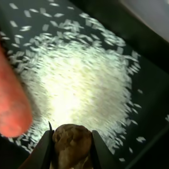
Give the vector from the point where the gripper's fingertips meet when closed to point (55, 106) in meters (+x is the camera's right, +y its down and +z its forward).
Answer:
(-0.024, -0.010, 0.067)

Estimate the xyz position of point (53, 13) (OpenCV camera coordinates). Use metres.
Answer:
(-0.029, -0.067, 0.141)

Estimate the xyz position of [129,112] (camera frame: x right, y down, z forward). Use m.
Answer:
(0.048, 0.030, 0.167)

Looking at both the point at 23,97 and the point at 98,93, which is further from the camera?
the point at 98,93

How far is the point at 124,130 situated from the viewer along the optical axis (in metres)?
0.17

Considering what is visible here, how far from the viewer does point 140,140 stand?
0.18 m

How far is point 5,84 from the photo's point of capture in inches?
5.02

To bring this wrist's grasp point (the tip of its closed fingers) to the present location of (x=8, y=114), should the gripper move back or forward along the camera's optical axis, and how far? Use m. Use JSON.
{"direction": "forward", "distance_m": 0.031}

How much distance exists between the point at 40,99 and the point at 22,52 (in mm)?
52

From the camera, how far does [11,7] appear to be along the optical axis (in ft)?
0.46

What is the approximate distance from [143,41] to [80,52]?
0.186ft

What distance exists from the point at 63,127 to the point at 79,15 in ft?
0.35

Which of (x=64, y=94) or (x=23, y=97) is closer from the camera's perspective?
(x=23, y=97)

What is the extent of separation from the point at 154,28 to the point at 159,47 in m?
0.03

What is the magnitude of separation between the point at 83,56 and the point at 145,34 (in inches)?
2.27

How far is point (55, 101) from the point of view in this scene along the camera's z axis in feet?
0.53

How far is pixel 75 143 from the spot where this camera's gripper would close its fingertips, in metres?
0.02

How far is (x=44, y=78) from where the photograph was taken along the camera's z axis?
0.506 feet

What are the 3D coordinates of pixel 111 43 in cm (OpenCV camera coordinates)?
(2.6, -3.9, 14.9)

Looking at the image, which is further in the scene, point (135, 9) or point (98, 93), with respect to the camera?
point (98, 93)

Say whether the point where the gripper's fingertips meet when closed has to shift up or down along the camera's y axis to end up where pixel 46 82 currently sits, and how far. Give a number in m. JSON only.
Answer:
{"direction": "up", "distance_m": 0.036}

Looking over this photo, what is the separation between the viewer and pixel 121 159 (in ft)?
0.60

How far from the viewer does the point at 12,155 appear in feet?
0.54

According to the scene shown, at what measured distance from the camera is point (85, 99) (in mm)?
161

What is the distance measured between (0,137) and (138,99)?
0.16m
